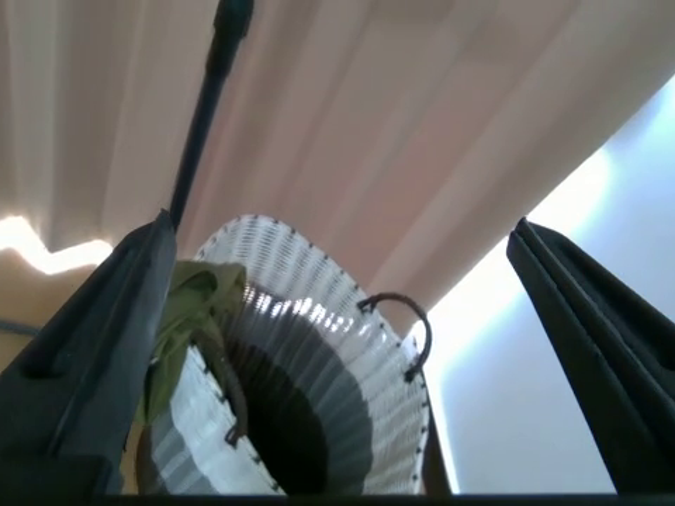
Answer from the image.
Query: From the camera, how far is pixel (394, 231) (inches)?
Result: 45.9
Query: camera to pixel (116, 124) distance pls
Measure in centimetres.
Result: 84.4
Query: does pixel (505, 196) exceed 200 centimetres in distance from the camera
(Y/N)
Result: N
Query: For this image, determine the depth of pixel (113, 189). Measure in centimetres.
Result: 96.9
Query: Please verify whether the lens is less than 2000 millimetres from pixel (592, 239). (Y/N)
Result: Y
